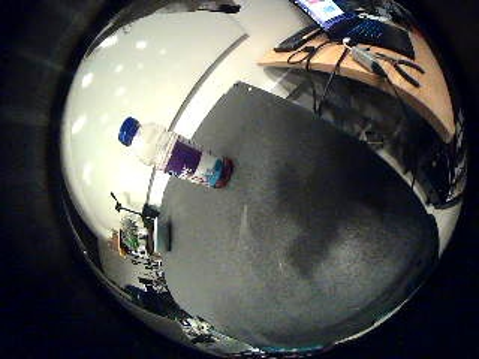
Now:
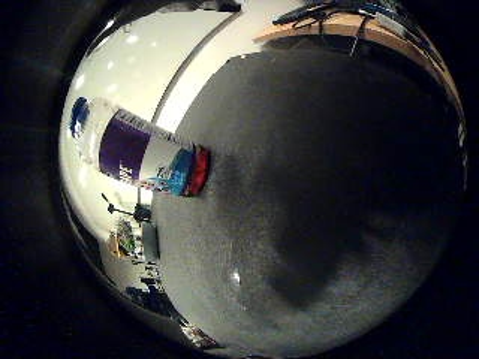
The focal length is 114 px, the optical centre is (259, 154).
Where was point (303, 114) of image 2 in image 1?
[277, 146]
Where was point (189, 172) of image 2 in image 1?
[221, 173]
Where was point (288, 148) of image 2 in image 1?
[269, 161]
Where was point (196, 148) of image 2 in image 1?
[224, 159]
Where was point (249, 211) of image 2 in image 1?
[253, 188]
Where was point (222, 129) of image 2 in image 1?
[237, 148]
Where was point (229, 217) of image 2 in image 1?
[243, 193]
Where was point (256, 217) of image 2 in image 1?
[256, 190]
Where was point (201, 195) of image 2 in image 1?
[225, 186]
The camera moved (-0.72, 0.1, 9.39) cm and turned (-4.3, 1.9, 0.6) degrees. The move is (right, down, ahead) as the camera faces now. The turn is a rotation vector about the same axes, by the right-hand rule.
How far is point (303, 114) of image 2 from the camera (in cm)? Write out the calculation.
In image 1: (277, 146)
Lens distortion: small
Without the rotation = (277, 146) rotated by (4.3, -1.9, -0.6) degrees = (273, 137)
Disparity in x = 273 - 303 = -30 px
Pixels from centre = 273 - 259 = 14 px
Depth = (focal length · move right - pixels from centre · move ahead) / disparity = (114 · (-0.72) - 14 · 9.39) / (-30) = (-82.08 - 131.46) / (-30) = -213.54 / (-30) = 7.1 cm
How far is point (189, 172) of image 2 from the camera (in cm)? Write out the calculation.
In image 1: (221, 173)
Lens distortion: too large to triangulate
Depth by eye ≈ 9.2 cm
